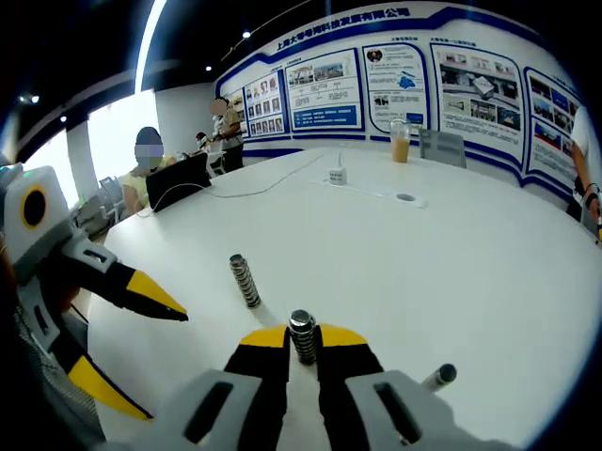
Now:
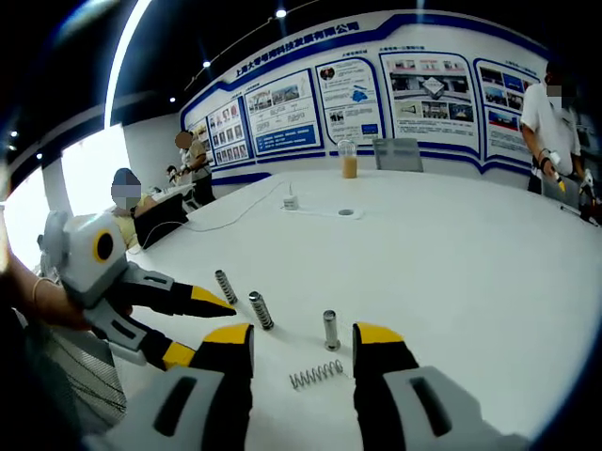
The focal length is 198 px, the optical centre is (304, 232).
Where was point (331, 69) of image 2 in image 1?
[379, 52]
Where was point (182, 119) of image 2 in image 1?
[218, 89]
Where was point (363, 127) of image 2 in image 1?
[408, 115]
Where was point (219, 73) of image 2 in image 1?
[259, 45]
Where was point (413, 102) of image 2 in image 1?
[462, 99]
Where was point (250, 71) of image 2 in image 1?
[292, 46]
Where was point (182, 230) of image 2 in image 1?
[203, 195]
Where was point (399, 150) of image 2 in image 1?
[443, 145]
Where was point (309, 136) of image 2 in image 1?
[351, 117]
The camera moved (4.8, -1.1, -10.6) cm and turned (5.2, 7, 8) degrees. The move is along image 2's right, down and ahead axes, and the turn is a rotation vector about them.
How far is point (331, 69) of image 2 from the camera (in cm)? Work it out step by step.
In image 1: (379, 52)
Lens distortion: too large to triangulate
Estimated depth ≈ 165.4 cm
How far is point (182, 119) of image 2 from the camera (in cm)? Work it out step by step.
In image 1: (218, 89)
Lens distortion: too large to triangulate
Estimated depth ≈ 350.6 cm
